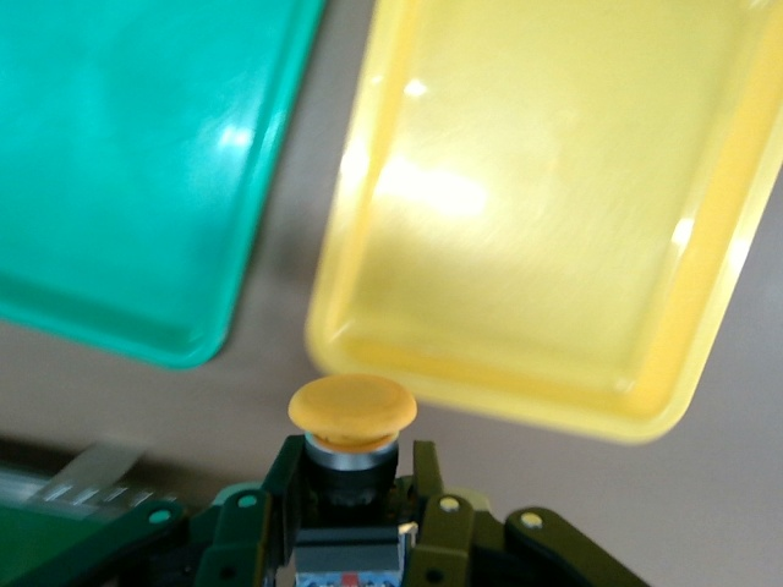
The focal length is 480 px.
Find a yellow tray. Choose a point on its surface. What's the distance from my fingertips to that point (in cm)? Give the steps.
Where the fingertips would meet: at (363, 467), depth ≈ 16.4 cm
Yellow tray: at (558, 170), depth ≈ 31.3 cm
Ahead = object depth − fingertip depth = 31.3 − 16.4 = 14.9 cm
Right of the fingertips ≈ 12.0 cm
Down from the fingertips ≈ -14.3 cm
Total distance = √(ahead² + right² + down²) = √(14.9² + 12.0² + (-14.3)²) = 23.9 cm
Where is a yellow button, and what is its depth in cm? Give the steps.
Location: (355, 412)
Edge pixels: (289, 413), (415, 413)
Span in pixels = 415 − 289 = 126 px
Real span ≈ 3.7 cm
Depth = focal length × real span ÷ span in pixels = 480 × 3.7 ÷ 126 = 14.1 cm
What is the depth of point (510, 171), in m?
0.312
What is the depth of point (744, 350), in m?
0.345
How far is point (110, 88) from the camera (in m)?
0.289
